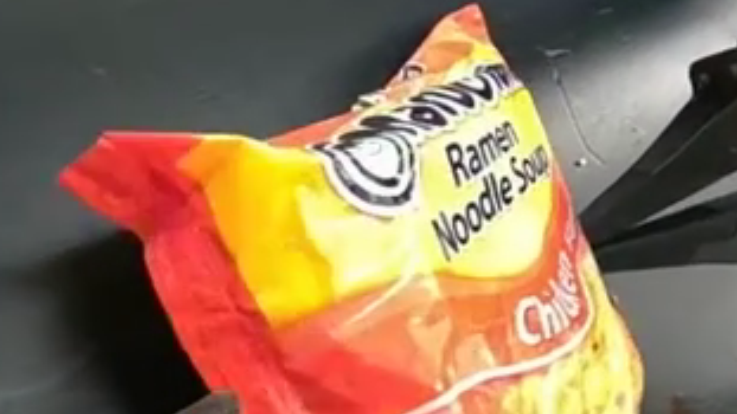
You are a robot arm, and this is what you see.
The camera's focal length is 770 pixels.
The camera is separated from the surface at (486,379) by 13.4 cm.
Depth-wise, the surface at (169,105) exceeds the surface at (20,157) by 2.5 cm.
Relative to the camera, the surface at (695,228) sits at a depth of 20.7 cm.
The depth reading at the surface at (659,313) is 27.0 cm.
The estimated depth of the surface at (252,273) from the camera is 11.9 cm.
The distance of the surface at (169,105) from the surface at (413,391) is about 7.8 cm.
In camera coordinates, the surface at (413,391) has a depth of 12.5 cm.
